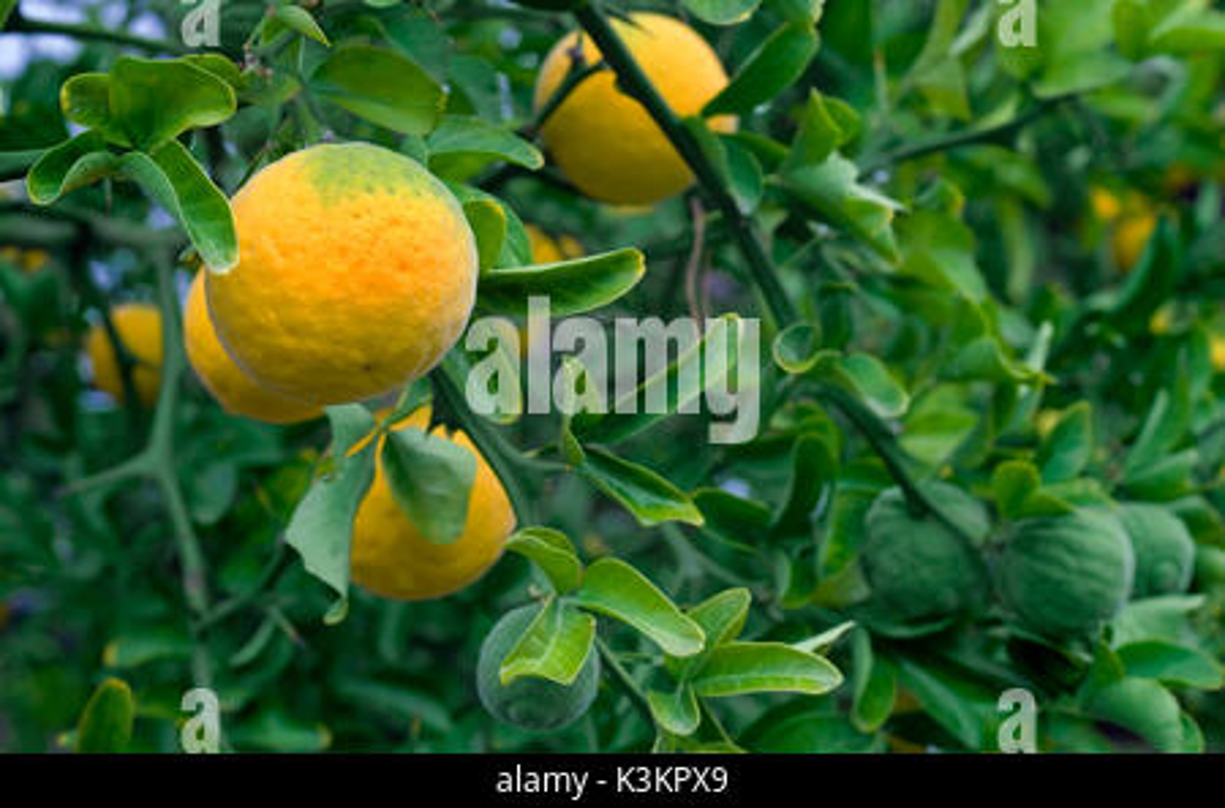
**Question:** checking depth order, the unripe green fruit near (921, 559) or the green leaf near (333, 507) nearer the camera?
**Answer:** The green leaf

**Question:** Compute the depth of point (1158, 662) in camera coordinates.
**Answer:** 46.3 cm

**Question:** What distance separates the large yellow orange near (344, 276) from the unripe green fruit near (921, 559)?
**Answer:** 17.2 cm

**Question:** Depth to the large yellow orange near (344, 276), please.
**Answer:** 34.5 cm

**Question:** If you measured from the camera, would point (1141, 499) or point (347, 77) be closer?
**Answer:** Point (347, 77)

**Question:** How far does the camera sit from point (978, 433)?
**Answer:** 49.0 cm

**Question:** Give an estimate of the distance between the green leaf near (333, 507) and point (978, 433).
**Answer:** 17.6 cm

**Question:** What's the distance between point (1141, 499) and point (347, 77)?
**Answer:** 24.9 cm

